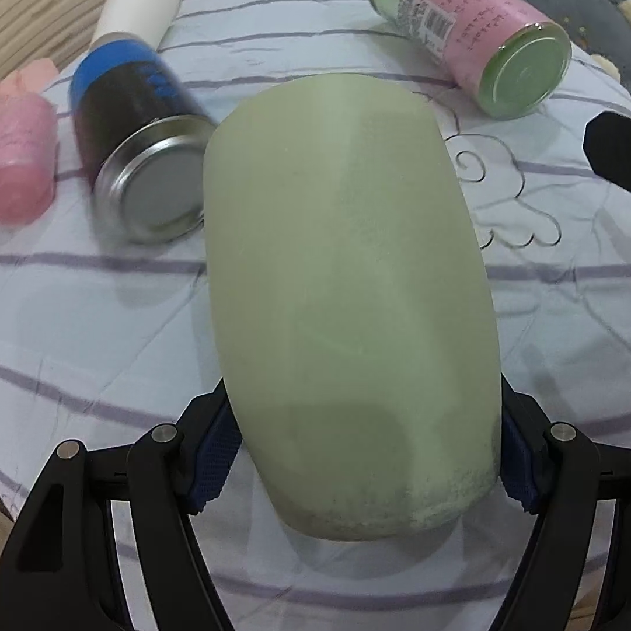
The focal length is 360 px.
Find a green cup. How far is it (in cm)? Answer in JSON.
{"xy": [351, 303], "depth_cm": 6.5}
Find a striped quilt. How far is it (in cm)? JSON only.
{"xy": [572, 321], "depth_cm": 12.9}
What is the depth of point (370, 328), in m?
0.064
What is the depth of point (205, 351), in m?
0.126
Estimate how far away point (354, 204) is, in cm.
7.1
